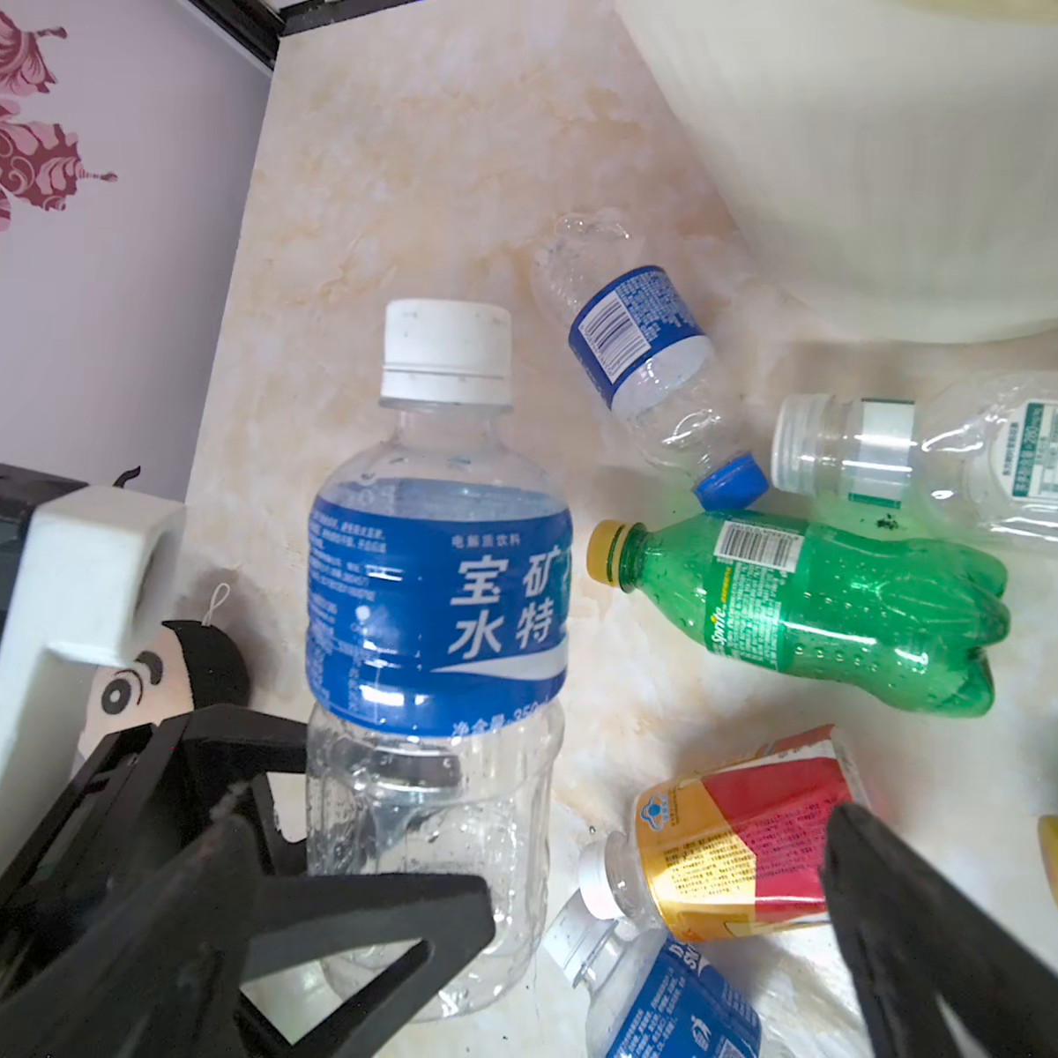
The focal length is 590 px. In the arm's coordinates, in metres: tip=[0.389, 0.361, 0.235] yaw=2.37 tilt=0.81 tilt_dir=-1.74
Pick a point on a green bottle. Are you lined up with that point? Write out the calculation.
Green bottle: pixel (815, 605)
Going straight down, the gripper lands at: (770, 689)
Error right in the image ≈ 0.028 m
Error up in the image ≈ 0.036 m
Image right, in the arm's axes = (cos(yaw), sin(yaw)) = (cos(2.37), sin(2.37)) = (-0.717, 0.697)
Image up, in the arm's axes = (-sin(yaw), cos(yaw)) = (-0.697, -0.717)
Move = error right × image right + error up × image up = 0.028 × (-0.717, 0.697) + 0.036 × (-0.697, -0.717) = (-0.045, -0.006) m
New position = tip + move = (0.389, 0.361) + (-0.045, -0.006) = (0.344, 0.355) m
Distance to move = √((-0.045)² + (-0.006)²) = 0.045 m
Lined up (within 0.02 m)? 0.045 ≥ 0.02, so no
